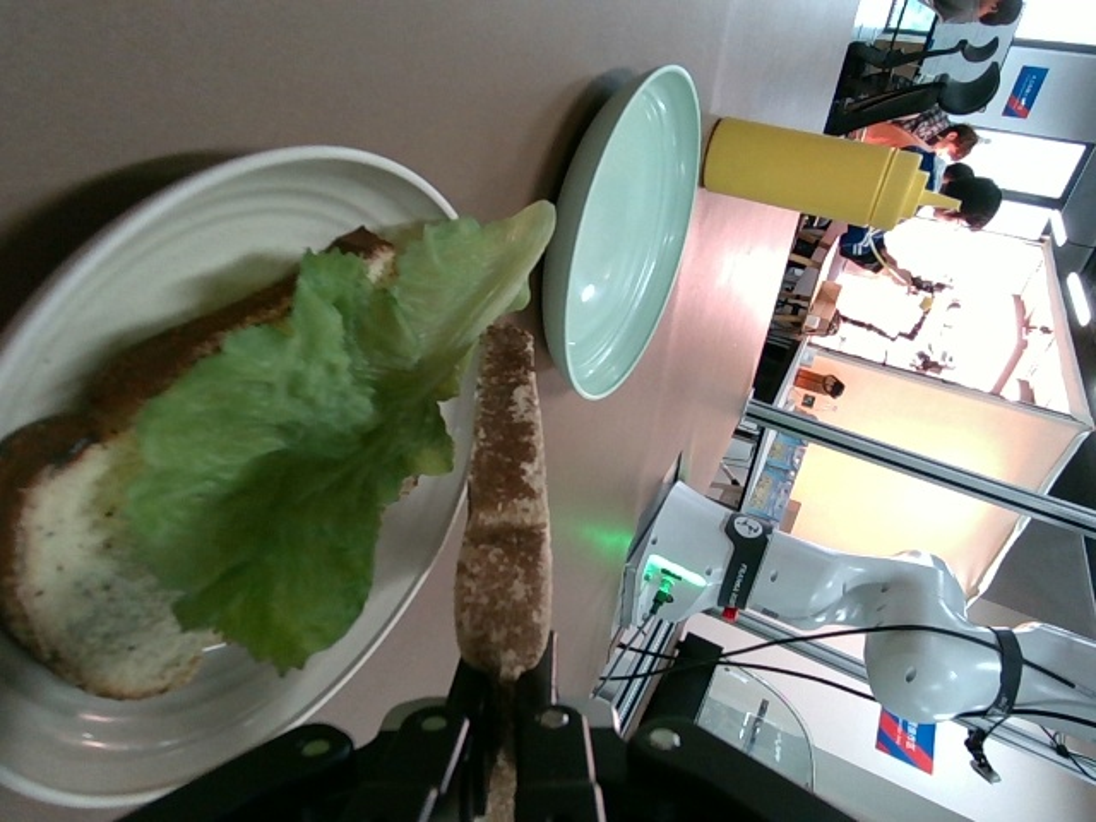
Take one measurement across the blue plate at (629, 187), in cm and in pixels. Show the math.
True size ≈ 18.4 cm
Edge pixels: (579, 393), (657, 70)
Apparent size = √((657 - 579)² + (393 - 70)²) = 332 px
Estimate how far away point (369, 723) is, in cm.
35.1
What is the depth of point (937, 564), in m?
0.84
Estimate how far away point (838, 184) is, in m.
0.53
